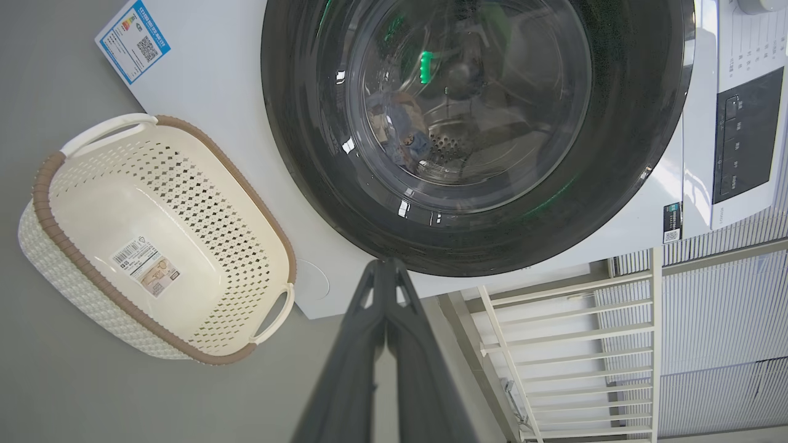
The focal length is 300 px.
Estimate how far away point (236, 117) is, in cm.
41.0
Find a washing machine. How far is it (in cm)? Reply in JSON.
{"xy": [499, 140], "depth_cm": 39.9}
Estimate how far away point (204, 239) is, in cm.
47.4
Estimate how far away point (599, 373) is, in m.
1.336
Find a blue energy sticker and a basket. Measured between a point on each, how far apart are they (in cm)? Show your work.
Blue energy sticker: at (135, 47), depth ≈ 38.7 cm
Basket: at (154, 240), depth ≈ 41.9 cm
Difference in the image plane ≈ 26.3 cm
Depth difference = 41.9 − 38.7 = 3.2 cm
Straight-line distance = √(difference in the image plane² + depth difference²) = √(26.3² + 3.2²) = 26.5 cm
